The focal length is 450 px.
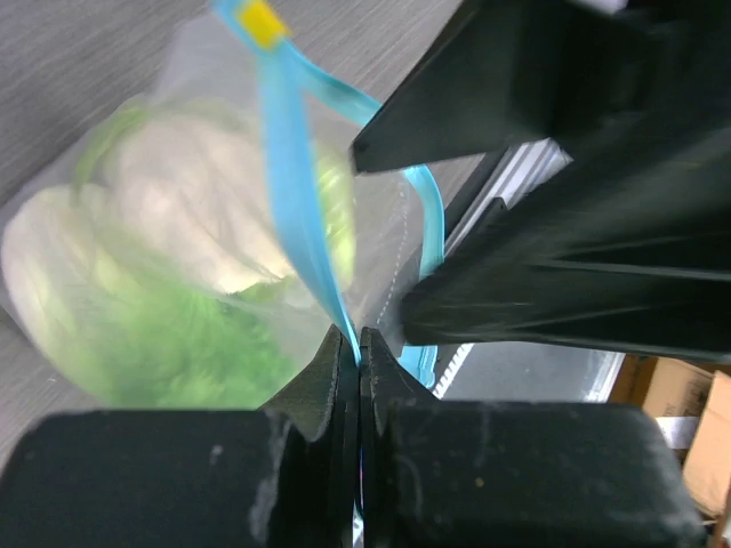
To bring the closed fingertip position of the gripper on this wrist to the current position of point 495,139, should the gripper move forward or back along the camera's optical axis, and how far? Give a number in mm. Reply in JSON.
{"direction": "forward", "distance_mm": 22}

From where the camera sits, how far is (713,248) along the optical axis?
93 mm

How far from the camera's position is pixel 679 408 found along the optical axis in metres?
1.175

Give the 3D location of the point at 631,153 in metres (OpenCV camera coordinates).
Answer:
(0.047, -0.022, 0.079)

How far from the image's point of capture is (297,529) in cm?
4.5

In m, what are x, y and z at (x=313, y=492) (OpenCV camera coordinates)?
(-0.006, 0.026, 0.053)

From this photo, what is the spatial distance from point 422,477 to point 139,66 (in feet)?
1.168

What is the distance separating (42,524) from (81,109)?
32.8 centimetres

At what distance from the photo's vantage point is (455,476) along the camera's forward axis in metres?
0.031

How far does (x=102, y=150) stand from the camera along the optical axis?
11.07 inches

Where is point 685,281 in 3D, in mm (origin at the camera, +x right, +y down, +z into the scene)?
(72, 1, 101)

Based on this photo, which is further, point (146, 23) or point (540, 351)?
point (540, 351)

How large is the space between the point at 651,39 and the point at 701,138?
0.067 meters

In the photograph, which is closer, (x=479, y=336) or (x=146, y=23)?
(x=479, y=336)

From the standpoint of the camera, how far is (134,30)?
0.303 m

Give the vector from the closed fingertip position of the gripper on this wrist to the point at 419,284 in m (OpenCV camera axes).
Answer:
(0.016, -0.016, -0.045)

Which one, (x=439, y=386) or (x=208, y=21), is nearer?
(x=208, y=21)

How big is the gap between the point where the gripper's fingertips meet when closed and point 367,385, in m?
0.057

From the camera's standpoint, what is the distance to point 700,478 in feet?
3.561

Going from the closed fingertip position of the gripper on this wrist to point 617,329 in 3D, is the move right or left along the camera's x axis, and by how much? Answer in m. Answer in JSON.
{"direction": "right", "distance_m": 0.064}

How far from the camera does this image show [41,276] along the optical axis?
0.849 feet

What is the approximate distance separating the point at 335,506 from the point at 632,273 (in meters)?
0.077

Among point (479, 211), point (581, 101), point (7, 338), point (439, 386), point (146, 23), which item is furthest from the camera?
point (479, 211)

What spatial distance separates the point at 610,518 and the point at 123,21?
37.4 cm

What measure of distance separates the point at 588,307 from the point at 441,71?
0.092 metres

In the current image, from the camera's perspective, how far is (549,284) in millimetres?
98

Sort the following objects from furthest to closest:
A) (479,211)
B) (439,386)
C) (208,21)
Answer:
(479,211), (439,386), (208,21)
